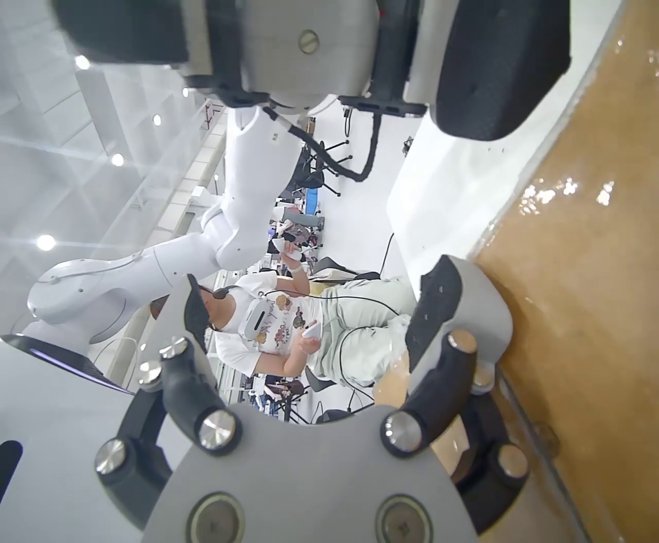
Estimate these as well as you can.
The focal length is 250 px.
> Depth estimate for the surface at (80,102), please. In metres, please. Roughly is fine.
3.09 metres
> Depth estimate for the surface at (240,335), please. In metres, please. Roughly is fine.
0.99 metres
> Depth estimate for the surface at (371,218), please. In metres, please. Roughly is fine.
2.28 metres
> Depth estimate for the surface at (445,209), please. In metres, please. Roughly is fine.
0.36 metres
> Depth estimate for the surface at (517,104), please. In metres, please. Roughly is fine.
0.08 metres
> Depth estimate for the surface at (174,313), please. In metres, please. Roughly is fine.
0.09 metres
